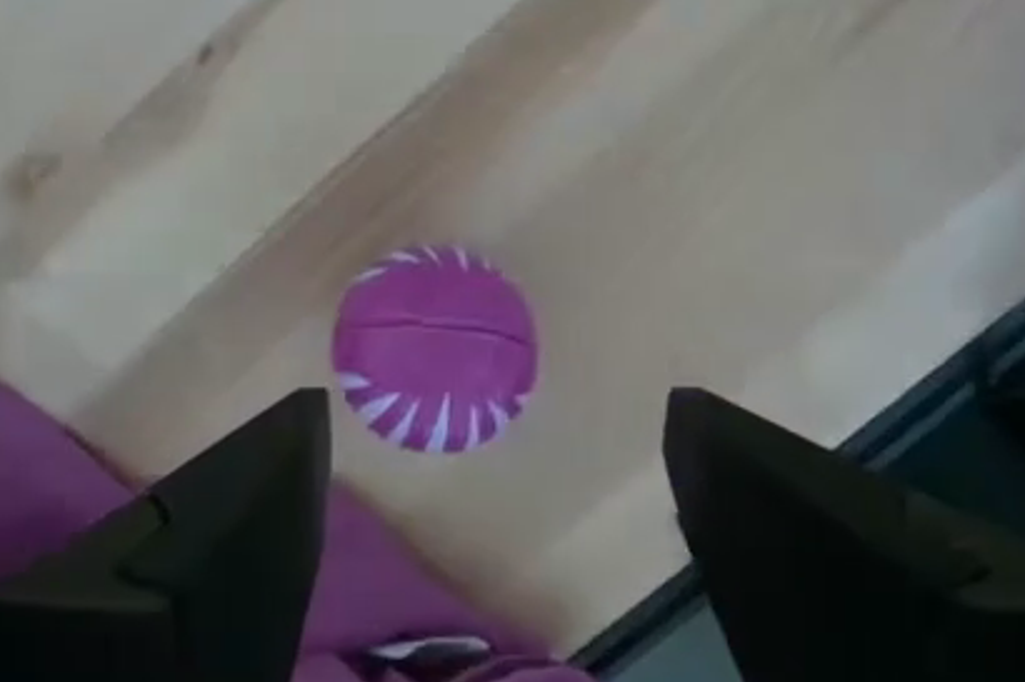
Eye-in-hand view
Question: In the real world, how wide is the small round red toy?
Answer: It's about 5.2 cm across.

